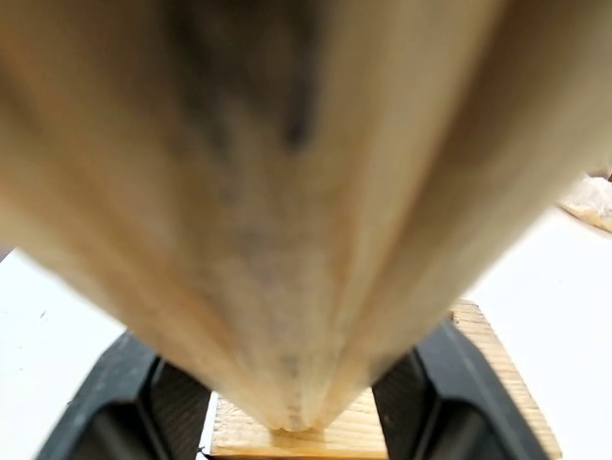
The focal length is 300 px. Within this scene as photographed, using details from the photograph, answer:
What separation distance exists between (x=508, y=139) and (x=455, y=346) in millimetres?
42

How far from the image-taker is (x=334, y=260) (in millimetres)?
48

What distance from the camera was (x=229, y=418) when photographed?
111 millimetres

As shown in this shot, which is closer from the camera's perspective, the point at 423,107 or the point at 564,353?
the point at 423,107

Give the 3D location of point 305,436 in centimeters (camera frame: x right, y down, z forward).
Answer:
(0.0, 7.8, 10.8)

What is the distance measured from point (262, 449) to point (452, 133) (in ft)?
0.379

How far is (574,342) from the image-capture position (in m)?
0.282

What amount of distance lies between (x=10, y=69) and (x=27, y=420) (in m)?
0.215

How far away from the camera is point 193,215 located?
0.043 m

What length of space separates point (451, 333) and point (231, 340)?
0.158ft

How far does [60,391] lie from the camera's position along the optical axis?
6.74 inches

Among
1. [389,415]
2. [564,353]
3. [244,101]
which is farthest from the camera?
[564,353]

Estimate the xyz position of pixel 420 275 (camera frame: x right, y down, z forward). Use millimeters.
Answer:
(20, 8, 53)

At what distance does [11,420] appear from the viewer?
154mm

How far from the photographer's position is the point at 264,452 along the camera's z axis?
0.101 metres

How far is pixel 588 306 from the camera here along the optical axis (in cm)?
32.8

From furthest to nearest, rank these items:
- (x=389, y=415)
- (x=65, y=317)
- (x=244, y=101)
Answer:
(x=65, y=317) > (x=389, y=415) > (x=244, y=101)

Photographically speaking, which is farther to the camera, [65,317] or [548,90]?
[65,317]

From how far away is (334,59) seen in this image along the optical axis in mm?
34

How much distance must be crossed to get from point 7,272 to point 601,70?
1.108 ft

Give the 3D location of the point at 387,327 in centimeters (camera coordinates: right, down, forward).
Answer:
(1.7, 2.0, 6.1)

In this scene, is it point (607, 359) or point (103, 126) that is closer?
point (103, 126)
